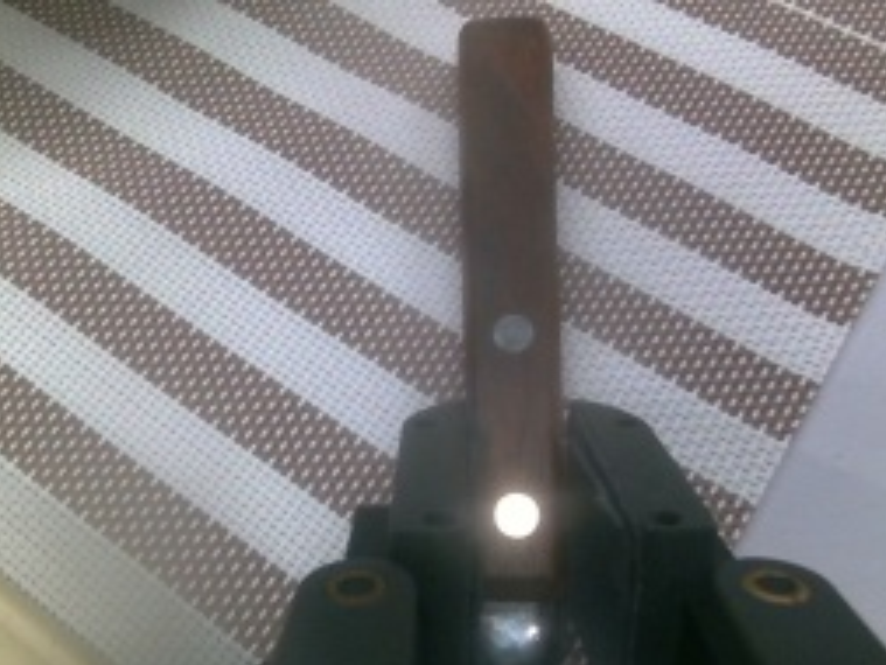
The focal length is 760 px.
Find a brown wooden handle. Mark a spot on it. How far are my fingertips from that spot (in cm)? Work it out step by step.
Where the fingertips would meet: at (510, 463), depth: about 11.2 cm
Brown wooden handle: at (506, 64), depth: about 10.8 cm
Forward = object depth - fingertip depth = 10.8 - 11.2 = -0.4 cm
Right of the fingertips: about -0.1 cm
Down from the fingertips: about -5.7 cm
Total distance = sqrt(forward^2 + right^2 + down^2) = sqrt((-0.4)^2 + (-0.1)^2 + (-5.7)^2) = 5.7 cm
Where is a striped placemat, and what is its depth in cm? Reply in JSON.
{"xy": [82, 215], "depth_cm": 13.1}
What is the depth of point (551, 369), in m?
0.09
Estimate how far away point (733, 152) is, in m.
0.13
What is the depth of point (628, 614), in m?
0.07
